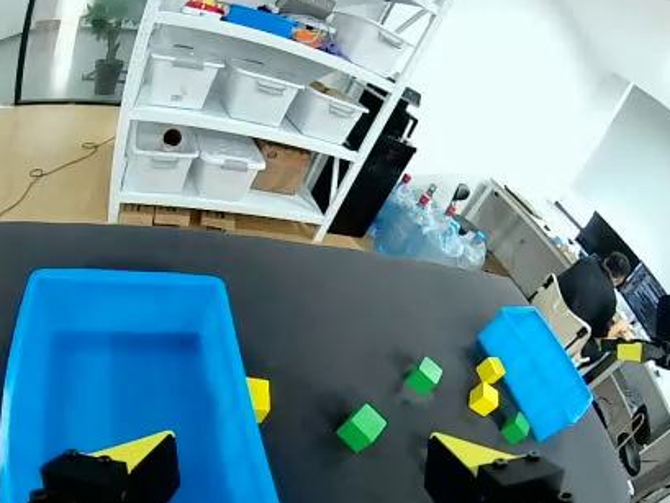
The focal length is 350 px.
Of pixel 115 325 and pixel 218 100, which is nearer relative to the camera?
pixel 115 325

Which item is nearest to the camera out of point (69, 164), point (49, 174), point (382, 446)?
point (382, 446)

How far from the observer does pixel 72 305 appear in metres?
0.226

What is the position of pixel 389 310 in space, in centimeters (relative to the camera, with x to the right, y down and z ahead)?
(7.9, 8.4, 49.4)

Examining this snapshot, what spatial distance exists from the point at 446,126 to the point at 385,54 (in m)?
1.102

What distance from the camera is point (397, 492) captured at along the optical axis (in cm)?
26.9

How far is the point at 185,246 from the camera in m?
0.402

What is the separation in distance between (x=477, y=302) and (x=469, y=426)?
334mm

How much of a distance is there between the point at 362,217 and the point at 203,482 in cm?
197.9

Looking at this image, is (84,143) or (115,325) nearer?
(115,325)

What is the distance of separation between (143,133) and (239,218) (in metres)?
0.696

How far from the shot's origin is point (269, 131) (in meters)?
1.422

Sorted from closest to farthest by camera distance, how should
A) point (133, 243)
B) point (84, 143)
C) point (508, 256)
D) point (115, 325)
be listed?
point (115, 325) → point (133, 243) → point (84, 143) → point (508, 256)

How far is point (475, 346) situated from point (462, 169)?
2404 millimetres

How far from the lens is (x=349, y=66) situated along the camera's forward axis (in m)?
1.345

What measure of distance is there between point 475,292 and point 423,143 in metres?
1.914

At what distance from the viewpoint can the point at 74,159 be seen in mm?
1534

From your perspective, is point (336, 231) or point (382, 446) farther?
point (336, 231)

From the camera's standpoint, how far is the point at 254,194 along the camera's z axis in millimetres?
1771

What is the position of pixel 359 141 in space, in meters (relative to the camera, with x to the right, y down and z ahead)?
(0.135, -0.579, 1.751)

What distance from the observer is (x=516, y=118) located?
2454 mm

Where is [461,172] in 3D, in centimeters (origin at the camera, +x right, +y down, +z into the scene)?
(103.1, -67.0, 265.9)

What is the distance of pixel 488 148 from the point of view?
8.453ft
